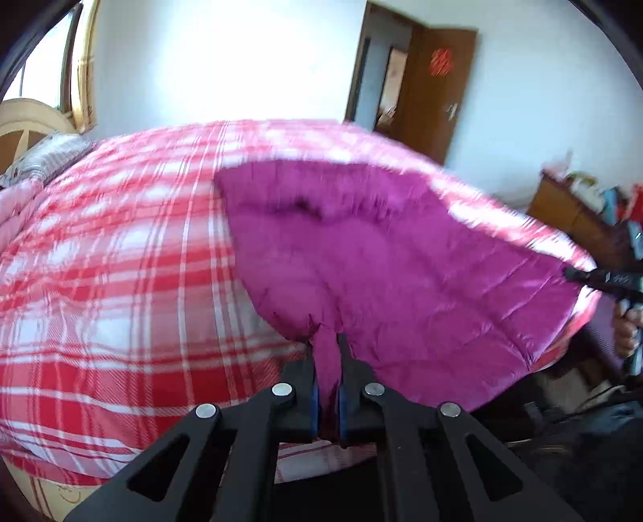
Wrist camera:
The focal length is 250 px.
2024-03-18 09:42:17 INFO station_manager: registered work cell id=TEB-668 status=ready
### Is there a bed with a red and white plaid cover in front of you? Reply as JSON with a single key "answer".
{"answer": "yes"}

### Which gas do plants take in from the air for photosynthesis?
Carbon dioxide

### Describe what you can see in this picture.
A black gripper holds part of a magenta quilted garment spread over a bed with a red and white plaid cover, in a room with pale walls and an open brown door.

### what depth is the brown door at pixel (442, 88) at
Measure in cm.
Maybe 176.1cm.

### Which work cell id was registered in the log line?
TEB-668

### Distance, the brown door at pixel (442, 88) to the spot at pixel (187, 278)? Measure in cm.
It's about 280.7cm.

